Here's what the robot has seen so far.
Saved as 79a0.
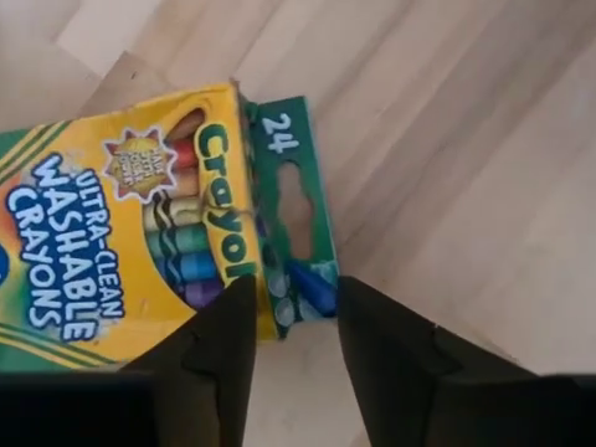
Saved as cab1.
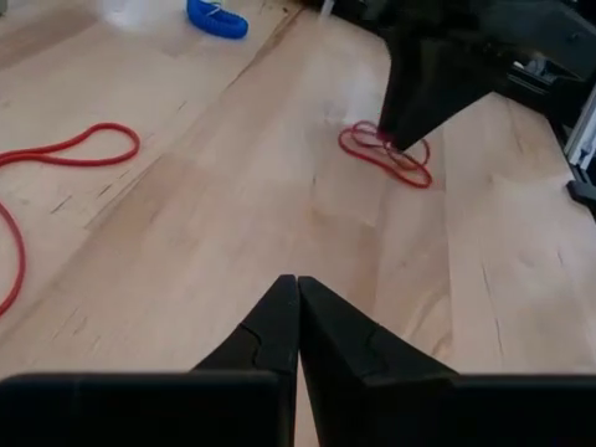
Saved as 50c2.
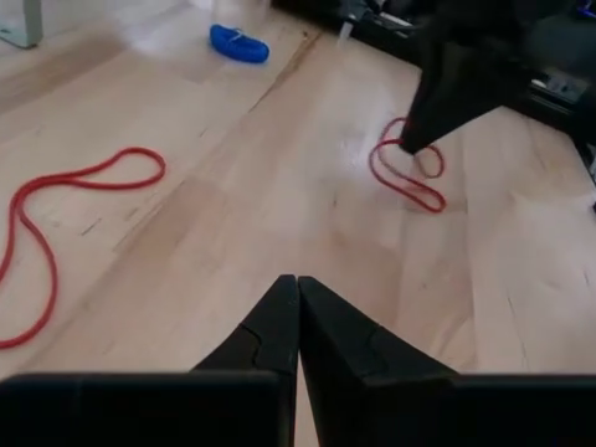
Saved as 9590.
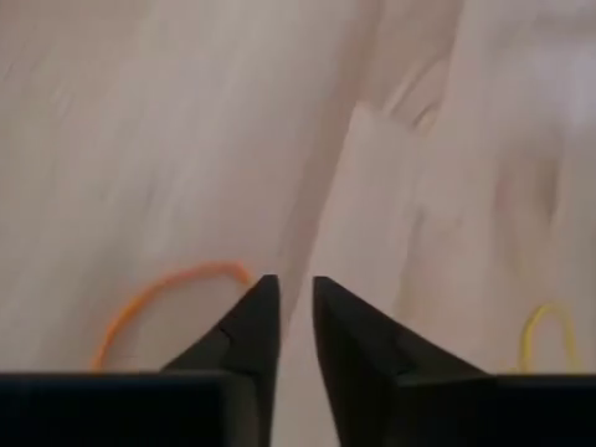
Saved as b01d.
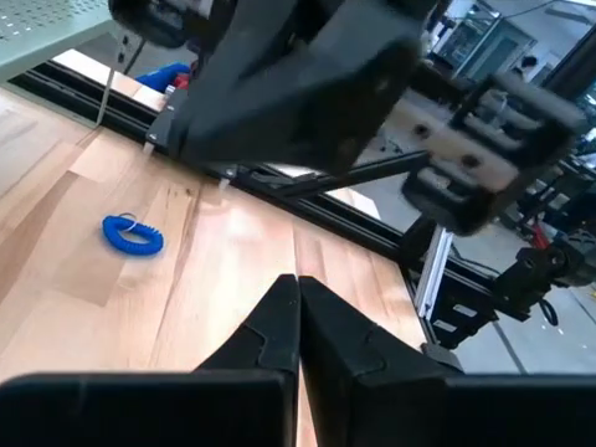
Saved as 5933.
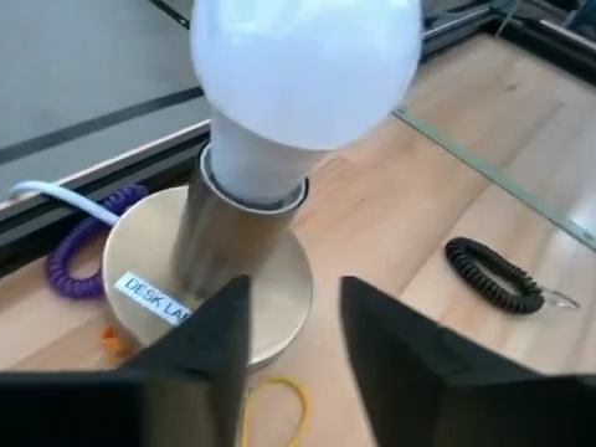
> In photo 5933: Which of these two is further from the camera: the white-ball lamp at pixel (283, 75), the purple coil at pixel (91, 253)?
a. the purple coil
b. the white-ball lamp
a
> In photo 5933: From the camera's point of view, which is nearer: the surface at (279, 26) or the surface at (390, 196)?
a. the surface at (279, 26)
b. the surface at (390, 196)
a
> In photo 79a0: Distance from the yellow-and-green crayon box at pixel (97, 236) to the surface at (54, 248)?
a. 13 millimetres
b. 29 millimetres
a
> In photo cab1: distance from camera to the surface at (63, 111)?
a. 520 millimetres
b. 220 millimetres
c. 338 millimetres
b
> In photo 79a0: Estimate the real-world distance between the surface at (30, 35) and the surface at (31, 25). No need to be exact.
4 millimetres
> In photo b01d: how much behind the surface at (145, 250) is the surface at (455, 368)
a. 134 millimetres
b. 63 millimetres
a
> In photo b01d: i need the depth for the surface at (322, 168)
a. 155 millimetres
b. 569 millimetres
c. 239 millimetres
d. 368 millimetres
a
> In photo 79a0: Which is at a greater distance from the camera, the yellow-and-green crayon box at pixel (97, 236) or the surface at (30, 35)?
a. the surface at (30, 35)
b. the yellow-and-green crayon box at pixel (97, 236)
a
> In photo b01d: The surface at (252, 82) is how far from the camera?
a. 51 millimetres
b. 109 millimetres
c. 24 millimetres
b
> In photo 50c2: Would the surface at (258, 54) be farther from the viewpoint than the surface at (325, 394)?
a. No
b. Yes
b
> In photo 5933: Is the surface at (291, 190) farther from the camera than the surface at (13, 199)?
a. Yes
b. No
b
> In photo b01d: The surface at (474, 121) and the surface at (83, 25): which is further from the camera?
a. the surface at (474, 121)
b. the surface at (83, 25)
b
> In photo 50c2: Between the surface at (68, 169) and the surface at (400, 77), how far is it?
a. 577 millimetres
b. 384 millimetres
b
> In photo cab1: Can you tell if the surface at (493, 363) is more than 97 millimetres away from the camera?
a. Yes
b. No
a
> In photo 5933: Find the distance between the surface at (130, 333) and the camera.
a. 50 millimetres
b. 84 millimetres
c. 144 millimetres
c
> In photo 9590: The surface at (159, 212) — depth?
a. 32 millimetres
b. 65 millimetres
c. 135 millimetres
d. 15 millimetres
c
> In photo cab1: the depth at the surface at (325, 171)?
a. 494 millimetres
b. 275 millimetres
b
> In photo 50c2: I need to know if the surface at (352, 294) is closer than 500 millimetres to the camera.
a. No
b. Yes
b
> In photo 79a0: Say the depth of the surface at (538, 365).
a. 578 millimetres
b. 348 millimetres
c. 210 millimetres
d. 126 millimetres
d
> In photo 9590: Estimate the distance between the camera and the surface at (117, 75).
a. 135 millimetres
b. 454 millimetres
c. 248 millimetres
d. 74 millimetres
a
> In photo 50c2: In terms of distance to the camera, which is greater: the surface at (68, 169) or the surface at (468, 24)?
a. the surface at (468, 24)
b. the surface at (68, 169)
a
